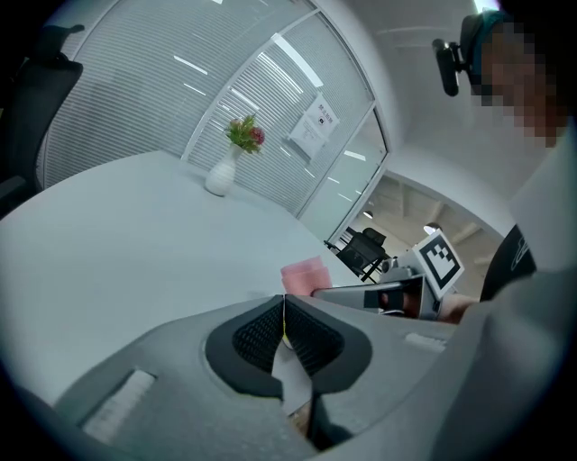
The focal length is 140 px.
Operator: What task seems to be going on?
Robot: Someone seems to be using gripper devices to handle a soft-looking pink item at a white table.
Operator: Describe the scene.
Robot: A wrist or hand-held gripper camera looks across a white table in an office-like room with glass partitions and blinds. Flowers stand in a vase near the far edge, and a person on the right is by a second device with a black-and-white square marker, next to something pink. Dark chairs are visible on the left and in the background.
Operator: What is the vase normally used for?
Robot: Holding flowers
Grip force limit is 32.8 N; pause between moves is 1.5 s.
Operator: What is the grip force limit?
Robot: 32.8 N
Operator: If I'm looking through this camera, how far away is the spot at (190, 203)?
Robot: About 31.3 cm.
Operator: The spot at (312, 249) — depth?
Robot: Looks like 58.2 cm.
